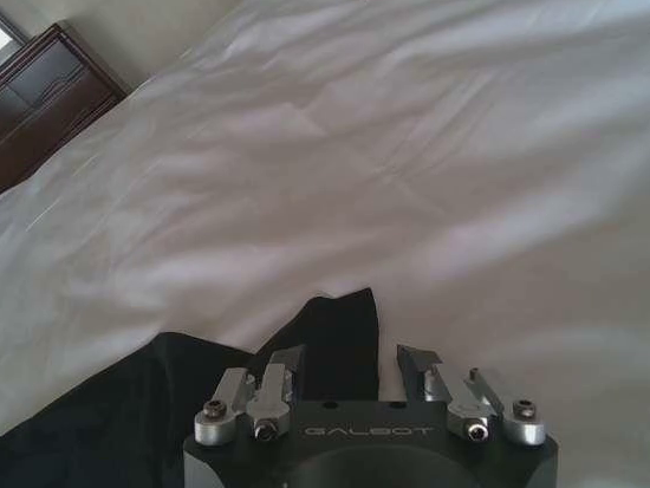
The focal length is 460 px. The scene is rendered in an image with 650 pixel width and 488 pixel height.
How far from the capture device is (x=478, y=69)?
0.335m

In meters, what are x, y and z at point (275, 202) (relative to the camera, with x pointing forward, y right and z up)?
(0.385, -0.040, 0.034)

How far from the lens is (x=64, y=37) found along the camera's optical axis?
7.734 ft

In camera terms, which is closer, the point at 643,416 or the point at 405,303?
the point at 643,416

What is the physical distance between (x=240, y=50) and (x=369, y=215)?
66.5 centimetres

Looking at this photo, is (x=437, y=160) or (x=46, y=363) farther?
(x=46, y=363)

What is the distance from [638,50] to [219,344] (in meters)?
0.305

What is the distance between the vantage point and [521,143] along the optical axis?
267 millimetres

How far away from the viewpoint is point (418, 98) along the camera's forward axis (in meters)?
0.359

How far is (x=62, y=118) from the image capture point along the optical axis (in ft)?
8.228

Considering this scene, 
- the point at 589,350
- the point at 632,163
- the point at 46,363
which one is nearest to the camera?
the point at 589,350

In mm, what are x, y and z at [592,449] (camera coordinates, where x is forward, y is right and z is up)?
(141, 84, -64)

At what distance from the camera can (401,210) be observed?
29.1 cm

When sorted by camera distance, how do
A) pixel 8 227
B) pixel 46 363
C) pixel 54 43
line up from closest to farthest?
1. pixel 46 363
2. pixel 8 227
3. pixel 54 43

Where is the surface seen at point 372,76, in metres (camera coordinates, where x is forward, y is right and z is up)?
(0.430, 0.044, 0.155)

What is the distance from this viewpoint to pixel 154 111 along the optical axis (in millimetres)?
821

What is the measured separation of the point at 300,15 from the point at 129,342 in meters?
0.546

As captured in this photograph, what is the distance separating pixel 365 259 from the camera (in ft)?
0.918

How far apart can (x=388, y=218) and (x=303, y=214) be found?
3.13 inches

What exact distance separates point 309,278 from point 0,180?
284.6 centimetres

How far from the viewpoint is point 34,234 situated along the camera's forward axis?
755mm

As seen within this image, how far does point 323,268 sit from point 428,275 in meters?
0.076
